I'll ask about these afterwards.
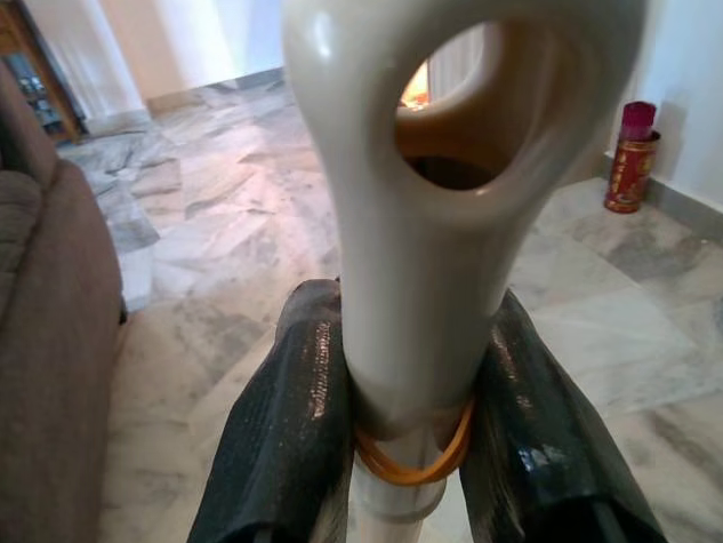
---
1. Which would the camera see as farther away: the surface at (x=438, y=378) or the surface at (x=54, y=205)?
surface at (x=54, y=205)
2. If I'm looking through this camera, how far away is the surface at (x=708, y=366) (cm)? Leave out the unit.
97.2
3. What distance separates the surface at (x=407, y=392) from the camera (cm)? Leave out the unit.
6.4
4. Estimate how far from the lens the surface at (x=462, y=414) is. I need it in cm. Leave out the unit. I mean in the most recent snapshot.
6.9
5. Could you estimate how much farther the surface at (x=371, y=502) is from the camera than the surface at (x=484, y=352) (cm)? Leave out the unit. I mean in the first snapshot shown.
3.1
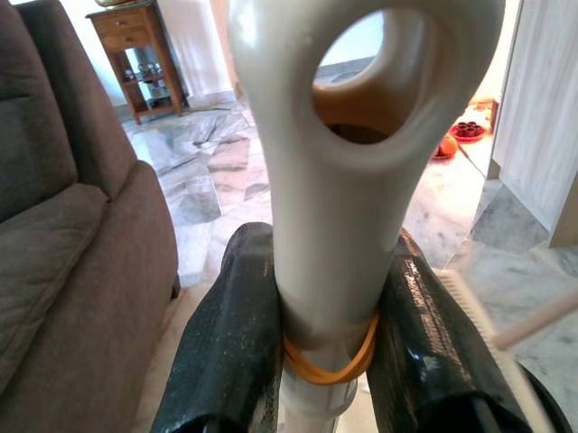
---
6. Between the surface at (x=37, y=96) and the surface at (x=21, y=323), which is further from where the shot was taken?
surface at (x=37, y=96)
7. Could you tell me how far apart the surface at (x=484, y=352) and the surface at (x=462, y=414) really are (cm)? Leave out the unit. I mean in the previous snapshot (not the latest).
1.0
